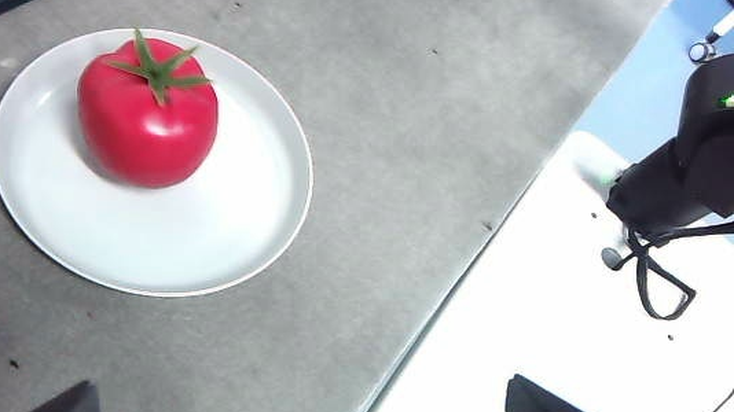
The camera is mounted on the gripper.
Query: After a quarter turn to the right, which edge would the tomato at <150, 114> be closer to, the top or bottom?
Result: top
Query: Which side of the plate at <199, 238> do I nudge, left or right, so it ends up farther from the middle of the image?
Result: right
